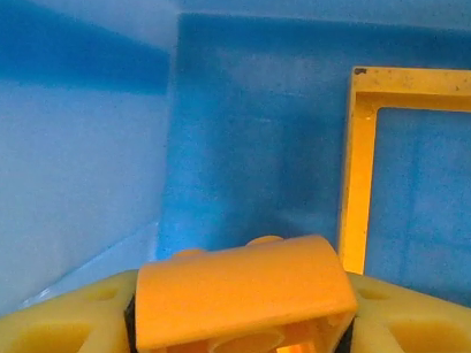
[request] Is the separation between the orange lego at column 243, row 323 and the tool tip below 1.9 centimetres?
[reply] no
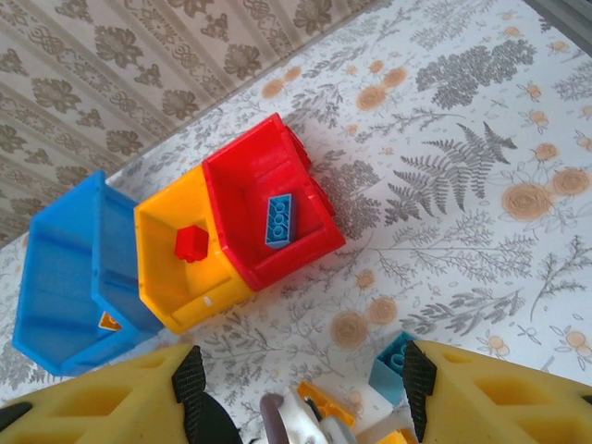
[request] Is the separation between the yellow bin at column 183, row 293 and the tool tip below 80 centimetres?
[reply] yes
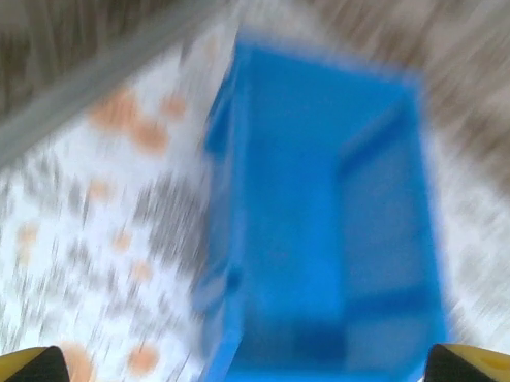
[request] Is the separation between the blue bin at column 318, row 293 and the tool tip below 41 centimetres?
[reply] yes
